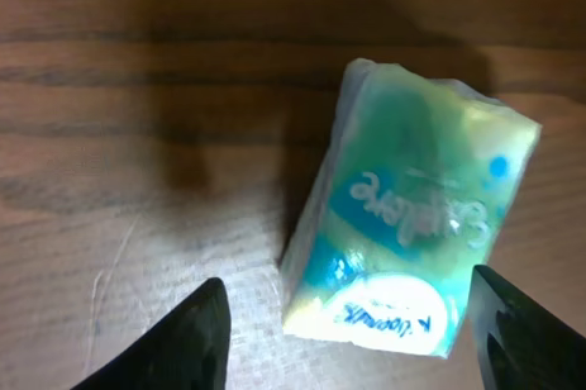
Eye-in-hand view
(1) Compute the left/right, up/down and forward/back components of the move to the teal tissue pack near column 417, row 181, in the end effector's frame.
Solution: right by 1.9 centimeters / up by 2.3 centimeters / forward by 2.0 centimeters
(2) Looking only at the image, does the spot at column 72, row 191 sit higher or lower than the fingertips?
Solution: higher
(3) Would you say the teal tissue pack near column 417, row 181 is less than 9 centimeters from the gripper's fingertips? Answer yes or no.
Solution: yes
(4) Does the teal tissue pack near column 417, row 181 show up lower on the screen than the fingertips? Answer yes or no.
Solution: no
